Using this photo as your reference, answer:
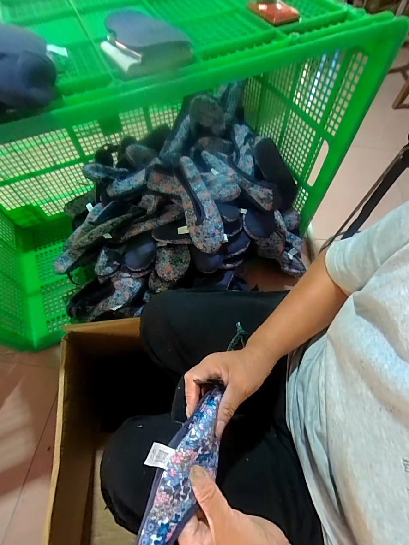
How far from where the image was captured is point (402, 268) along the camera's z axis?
0.25 meters

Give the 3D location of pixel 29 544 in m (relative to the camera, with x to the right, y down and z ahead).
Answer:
(-0.418, 0.651, 0.619)

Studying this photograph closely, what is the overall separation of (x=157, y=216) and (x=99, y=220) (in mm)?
226

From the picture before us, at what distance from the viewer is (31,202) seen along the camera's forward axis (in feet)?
3.30

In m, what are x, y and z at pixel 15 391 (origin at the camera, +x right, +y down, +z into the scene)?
(-0.576, 0.362, 0.790)

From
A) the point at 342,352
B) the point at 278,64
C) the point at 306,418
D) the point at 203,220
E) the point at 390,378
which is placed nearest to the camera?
the point at 390,378

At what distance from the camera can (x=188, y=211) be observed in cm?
72.5

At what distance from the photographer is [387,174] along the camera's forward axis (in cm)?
66.9

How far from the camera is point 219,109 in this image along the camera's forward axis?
761 mm

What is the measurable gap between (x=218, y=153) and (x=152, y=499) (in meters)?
0.84

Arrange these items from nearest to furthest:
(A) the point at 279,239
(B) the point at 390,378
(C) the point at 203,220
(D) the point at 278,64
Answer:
(B) the point at 390,378 → (D) the point at 278,64 → (C) the point at 203,220 → (A) the point at 279,239

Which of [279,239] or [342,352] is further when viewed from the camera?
[279,239]

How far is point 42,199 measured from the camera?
3.356 ft

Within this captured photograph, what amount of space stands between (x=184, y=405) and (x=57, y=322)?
2.453 feet

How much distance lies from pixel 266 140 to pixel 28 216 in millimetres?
942

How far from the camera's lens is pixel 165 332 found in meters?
0.47

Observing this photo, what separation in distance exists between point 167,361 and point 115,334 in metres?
0.20

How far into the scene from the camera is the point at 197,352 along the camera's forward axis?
0.45m

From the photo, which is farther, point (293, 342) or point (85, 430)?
point (85, 430)

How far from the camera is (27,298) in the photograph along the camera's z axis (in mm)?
912

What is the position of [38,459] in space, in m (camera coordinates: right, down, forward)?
(-0.451, 0.508, 0.705)

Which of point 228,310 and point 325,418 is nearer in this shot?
point 325,418

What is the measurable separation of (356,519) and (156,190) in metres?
0.78
